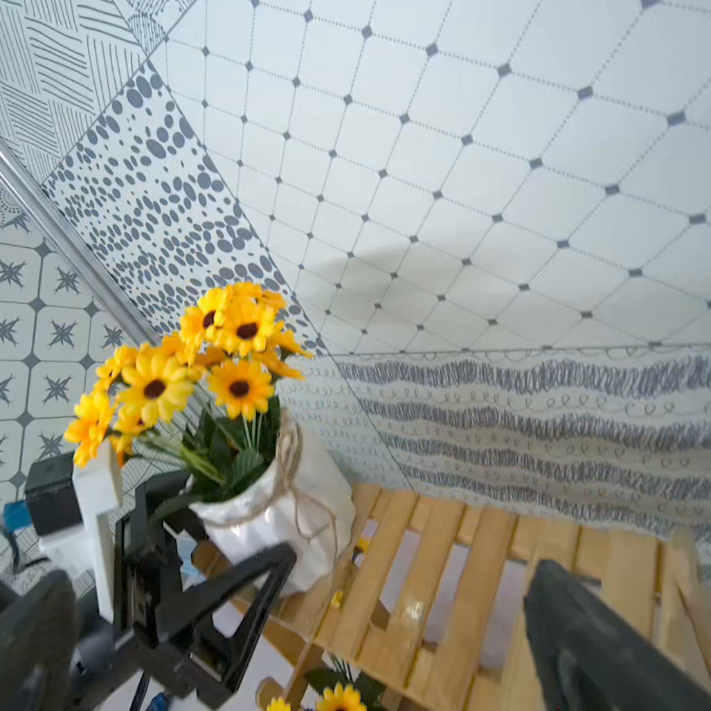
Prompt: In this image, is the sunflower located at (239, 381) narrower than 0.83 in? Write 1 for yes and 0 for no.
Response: 0

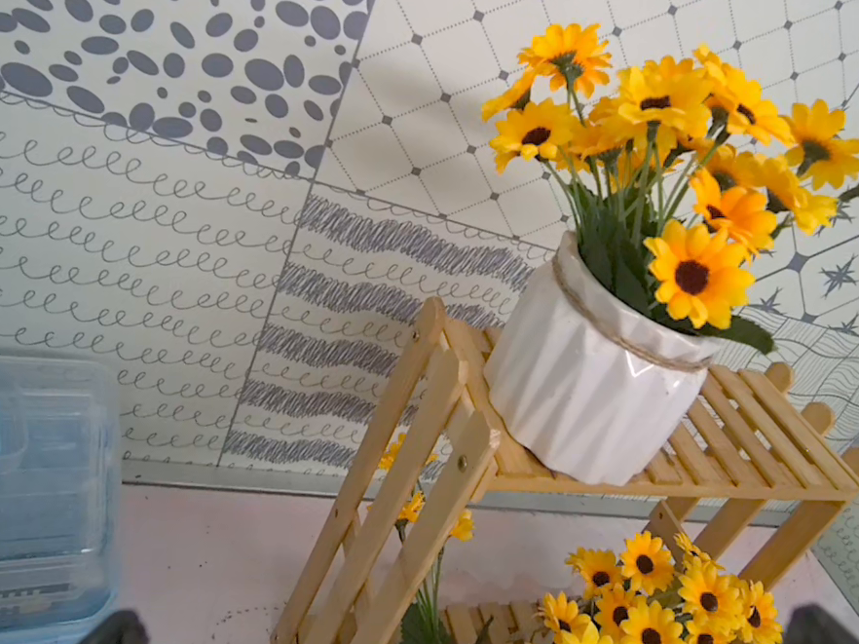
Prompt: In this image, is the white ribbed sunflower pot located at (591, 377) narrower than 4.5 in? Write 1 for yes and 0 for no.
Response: 1

